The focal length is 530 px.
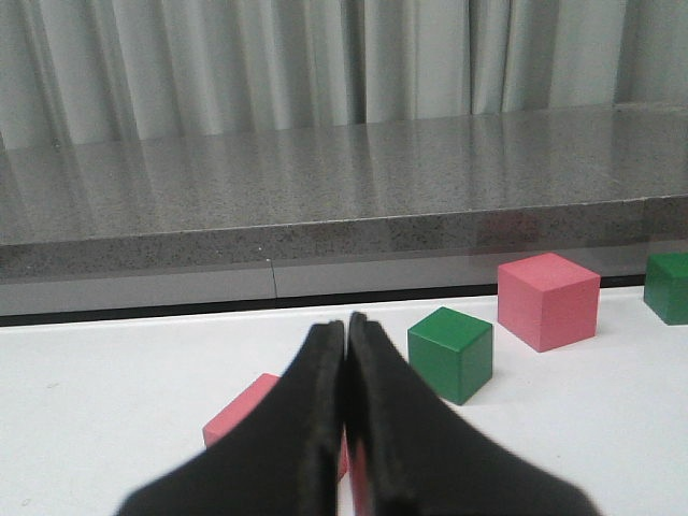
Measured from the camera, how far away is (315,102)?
1165 mm

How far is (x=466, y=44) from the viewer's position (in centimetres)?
108.1

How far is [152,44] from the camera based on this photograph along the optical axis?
110.2cm

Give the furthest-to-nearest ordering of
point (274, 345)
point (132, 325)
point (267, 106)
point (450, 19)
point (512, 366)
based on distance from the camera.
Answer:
point (267, 106)
point (450, 19)
point (132, 325)
point (274, 345)
point (512, 366)

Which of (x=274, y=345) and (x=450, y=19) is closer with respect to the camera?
(x=274, y=345)

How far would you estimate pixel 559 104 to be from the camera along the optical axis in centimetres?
116.3

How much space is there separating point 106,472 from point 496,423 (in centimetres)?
28.0

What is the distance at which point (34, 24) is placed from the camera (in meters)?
1.099

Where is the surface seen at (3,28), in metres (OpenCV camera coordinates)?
(-0.689, -0.416, 1.071)

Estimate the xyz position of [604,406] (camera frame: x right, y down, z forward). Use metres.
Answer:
(0.191, 0.127, 0.391)

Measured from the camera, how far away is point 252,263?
0.555m

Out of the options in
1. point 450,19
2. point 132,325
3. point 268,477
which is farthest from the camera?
point 450,19

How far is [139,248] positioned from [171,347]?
0.109 metres

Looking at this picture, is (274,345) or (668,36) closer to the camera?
(274,345)

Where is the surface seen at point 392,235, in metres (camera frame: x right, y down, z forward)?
(0.049, 0.002, 0.537)

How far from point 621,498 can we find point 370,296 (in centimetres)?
30.7

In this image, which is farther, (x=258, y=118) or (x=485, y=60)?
(x=258, y=118)

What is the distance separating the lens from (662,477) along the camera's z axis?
32.8cm

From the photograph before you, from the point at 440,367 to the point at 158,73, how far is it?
37.98 inches

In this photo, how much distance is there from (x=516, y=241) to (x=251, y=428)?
0.496 meters

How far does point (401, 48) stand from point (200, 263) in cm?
75.0

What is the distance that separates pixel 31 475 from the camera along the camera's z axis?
37.7cm

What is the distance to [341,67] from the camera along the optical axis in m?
1.102
